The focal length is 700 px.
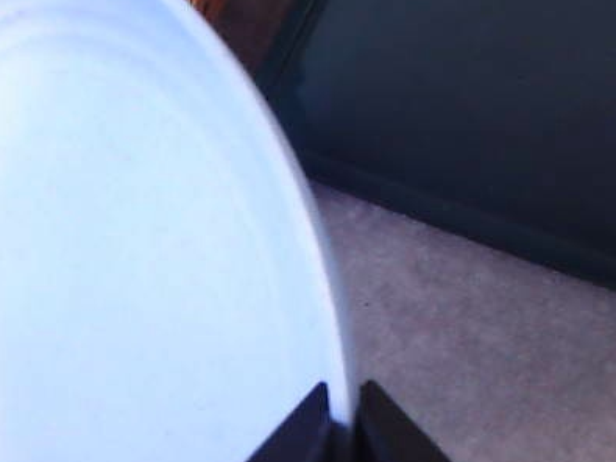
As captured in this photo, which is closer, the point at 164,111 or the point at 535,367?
the point at 164,111

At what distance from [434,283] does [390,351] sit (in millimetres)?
37

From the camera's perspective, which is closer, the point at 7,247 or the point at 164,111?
the point at 164,111

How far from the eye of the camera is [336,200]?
35.0 centimetres

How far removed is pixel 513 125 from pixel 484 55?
41 mm

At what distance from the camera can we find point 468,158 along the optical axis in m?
0.328

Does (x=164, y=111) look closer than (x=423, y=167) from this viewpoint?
Yes

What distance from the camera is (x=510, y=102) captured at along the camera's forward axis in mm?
330

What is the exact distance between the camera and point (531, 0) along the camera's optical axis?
34.2cm

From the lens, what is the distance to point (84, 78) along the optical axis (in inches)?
6.29

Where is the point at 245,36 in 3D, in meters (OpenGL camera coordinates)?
(-0.035, 0.111, -0.405)

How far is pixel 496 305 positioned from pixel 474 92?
0.105 metres

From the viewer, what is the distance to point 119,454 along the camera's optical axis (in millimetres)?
159

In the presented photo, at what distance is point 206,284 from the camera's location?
0.478 feet

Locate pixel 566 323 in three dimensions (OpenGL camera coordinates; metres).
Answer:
(0.110, -0.039, -0.293)

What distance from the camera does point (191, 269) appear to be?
0.148 metres
